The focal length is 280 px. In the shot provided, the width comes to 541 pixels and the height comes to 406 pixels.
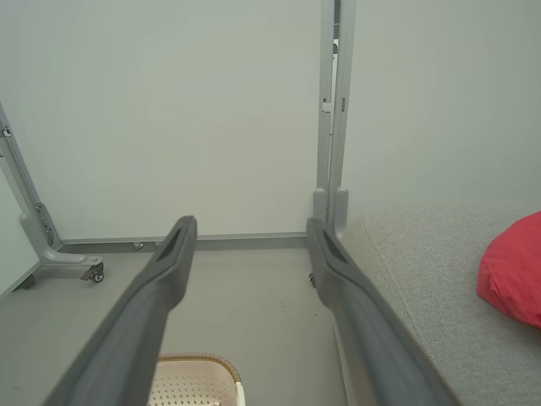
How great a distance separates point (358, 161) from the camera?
0.846 meters

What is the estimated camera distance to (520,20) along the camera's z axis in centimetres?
69.6

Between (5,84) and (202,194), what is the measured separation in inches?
26.27

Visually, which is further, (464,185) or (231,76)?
(464,185)

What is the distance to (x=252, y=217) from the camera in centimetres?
92.4

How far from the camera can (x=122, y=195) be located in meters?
0.880

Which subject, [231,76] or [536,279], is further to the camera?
[231,76]

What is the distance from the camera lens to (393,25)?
0.700 metres

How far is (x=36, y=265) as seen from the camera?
0.813 metres

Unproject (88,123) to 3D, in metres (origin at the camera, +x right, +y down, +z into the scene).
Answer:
(-0.550, -0.240, 0.775)

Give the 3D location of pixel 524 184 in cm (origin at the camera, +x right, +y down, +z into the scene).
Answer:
(75.5, -5.5, 87.8)

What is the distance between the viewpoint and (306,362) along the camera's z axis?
616 mm

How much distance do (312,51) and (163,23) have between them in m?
0.391

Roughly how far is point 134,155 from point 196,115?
23.9cm

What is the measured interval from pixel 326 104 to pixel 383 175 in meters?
0.277

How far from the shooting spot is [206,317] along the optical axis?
728mm

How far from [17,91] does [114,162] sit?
1.125 feet

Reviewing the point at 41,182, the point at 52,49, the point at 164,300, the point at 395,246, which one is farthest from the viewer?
the point at 41,182

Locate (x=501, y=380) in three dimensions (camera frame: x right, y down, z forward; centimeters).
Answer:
(19.1, 14.7, 23.9)

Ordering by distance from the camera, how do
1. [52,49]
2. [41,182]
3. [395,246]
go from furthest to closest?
[41,182], [52,49], [395,246]

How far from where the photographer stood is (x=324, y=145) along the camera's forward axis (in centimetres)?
82.8

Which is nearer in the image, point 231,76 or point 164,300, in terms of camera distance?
point 164,300

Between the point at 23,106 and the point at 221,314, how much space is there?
855 millimetres
